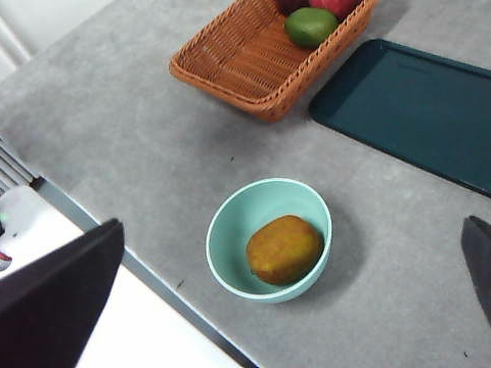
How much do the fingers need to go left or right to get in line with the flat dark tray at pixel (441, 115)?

It comes to 6.8 inches to the right.

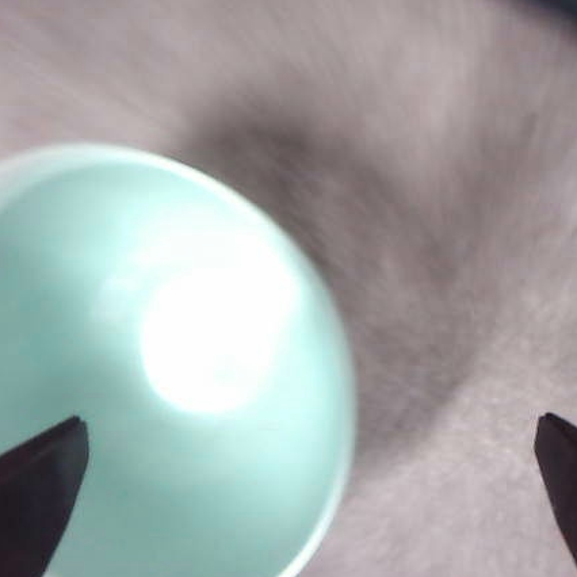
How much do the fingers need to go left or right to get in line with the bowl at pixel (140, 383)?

It comes to 2.2 inches to the left.

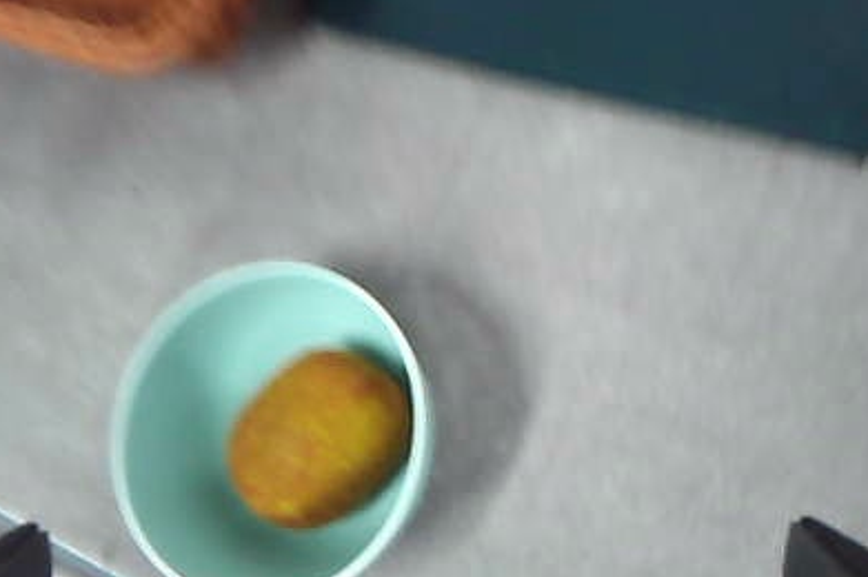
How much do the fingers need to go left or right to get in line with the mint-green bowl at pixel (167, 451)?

It comes to 3.7 inches to the left.

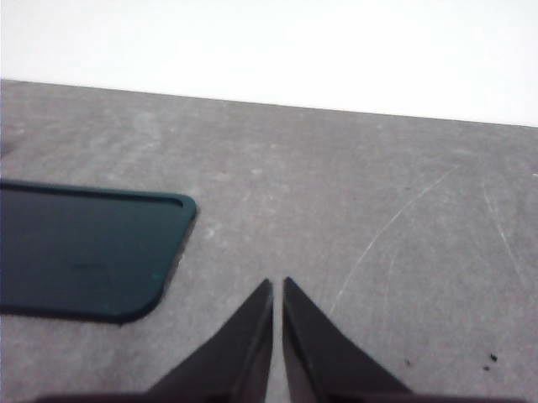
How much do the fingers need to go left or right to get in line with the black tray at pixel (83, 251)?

It comes to 6.3 inches to the left.

